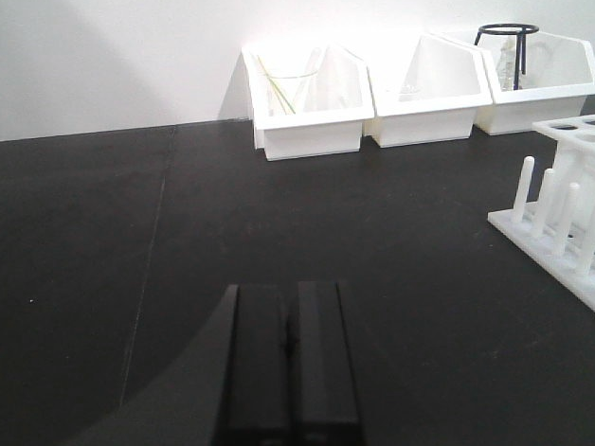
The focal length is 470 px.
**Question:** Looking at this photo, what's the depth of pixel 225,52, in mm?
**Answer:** 748 millimetres.

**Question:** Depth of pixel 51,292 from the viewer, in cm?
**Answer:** 40.2 centimetres.

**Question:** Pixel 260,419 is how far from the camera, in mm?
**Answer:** 75 millimetres.

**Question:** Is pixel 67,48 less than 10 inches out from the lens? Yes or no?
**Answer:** No.

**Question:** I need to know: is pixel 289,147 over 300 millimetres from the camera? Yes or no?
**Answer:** Yes.

